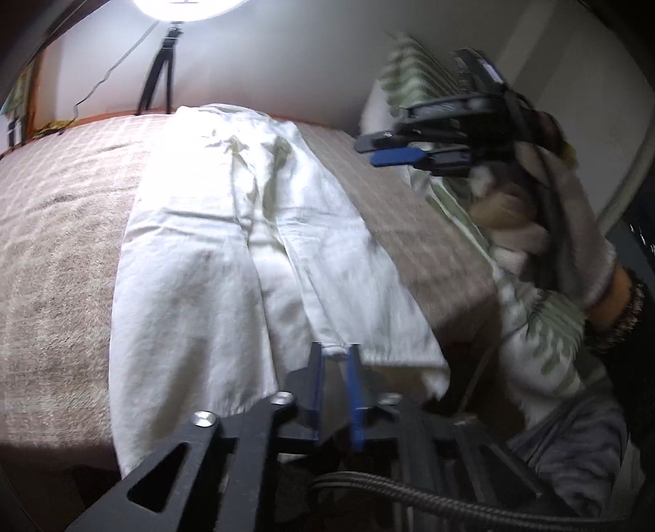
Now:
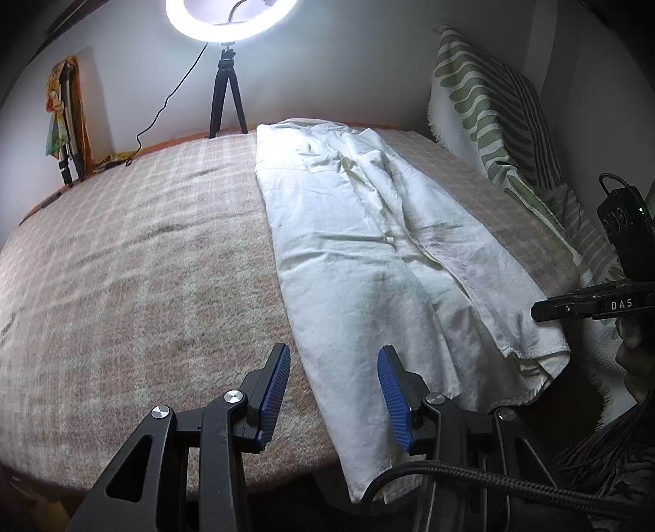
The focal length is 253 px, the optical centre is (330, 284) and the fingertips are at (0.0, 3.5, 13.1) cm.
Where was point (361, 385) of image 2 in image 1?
[134, 363]
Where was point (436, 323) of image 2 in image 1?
[260, 313]
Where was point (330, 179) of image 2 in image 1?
[212, 160]
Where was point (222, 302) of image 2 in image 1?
[75, 270]
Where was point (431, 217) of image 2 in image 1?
[301, 201]
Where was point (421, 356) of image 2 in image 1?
[226, 347]
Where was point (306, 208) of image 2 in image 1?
[171, 185]
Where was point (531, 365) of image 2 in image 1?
[394, 378]
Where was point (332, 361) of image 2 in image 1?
[120, 332]
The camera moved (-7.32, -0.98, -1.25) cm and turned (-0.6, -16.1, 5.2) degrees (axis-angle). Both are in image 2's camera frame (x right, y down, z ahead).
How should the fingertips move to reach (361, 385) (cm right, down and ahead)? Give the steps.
Same point in image 1: (134, 363)
Lens distortion: too large to triangulate
Depth by eye ~ 12.0 cm
Right of the camera ~ 1.6 cm
Down from the camera ~ 5.1 cm
From the fingertips = (right, down, depth) - fingertips = (1.6, 5.1, 12.0) - (0.0, 3.5, 13.1) = (1.6, 1.6, -1.1) cm
If I closed now, would that point be between the fingertips? maybe
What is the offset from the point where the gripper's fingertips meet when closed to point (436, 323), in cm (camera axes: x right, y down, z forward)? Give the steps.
Same point in image 1: (260, 313)
Lens distortion: too large to triangulate
Depth by eye ~ 16.6 cm
Right of the camera ~ 7.5 cm
Down from the camera ~ 2.8 cm
From the fingertips = (right, down, depth) - fingertips = (7.5, 2.8, 16.6) - (0.0, 3.5, 13.1) = (7.5, -0.7, 3.5) cm
If I closed now, would that point be between the fingertips? no
